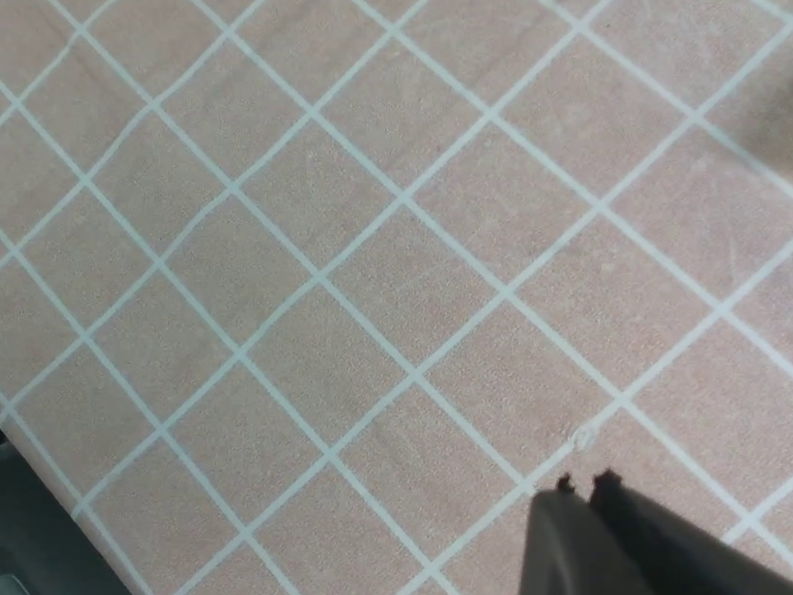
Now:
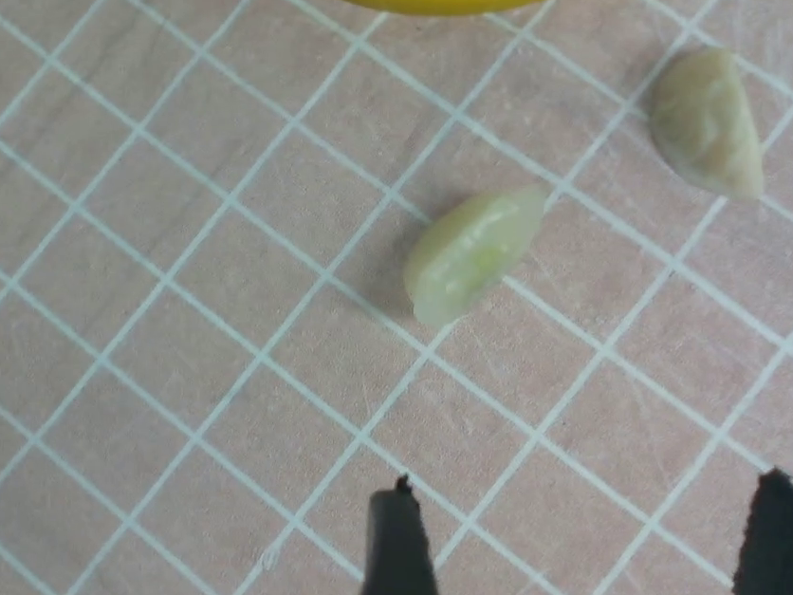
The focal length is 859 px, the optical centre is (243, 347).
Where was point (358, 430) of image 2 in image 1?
[717, 302]
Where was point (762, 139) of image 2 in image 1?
out of view
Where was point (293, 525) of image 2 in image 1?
[619, 404]
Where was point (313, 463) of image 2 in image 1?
[652, 334]
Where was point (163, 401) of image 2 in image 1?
[472, 248]
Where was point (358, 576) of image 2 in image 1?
[697, 474]
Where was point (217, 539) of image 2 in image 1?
[520, 408]
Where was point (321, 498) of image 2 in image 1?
[658, 376]
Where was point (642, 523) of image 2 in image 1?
out of view
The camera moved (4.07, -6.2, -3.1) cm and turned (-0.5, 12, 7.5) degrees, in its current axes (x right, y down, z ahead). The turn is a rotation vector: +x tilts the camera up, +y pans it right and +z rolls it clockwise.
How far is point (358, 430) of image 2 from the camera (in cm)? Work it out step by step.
Same point in image 1: (717, 302)
Lens distortion: small
Corrected for the turn = (717, 302) rotated by (0.5, -12, -7.5) degrees = (495, 253)
Disparity in y = 253 − 430 = -177 px
Pixels from centre = 253 − 347 = -94 px
Depth = (focal length × move down − pixels from centre × move ahead) ÷ disparity = (859 × (-6.2) − (-94) × (-3.1)) ÷ (-177) = (-5325.8 − 291.4) ÷ (-177) = -5617.2 ÷ (-177) = 31.7 cm
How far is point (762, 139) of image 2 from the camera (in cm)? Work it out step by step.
Same point in image 1: out of view, so can't triangulate
Estimated depth ≈ 31.7 cm
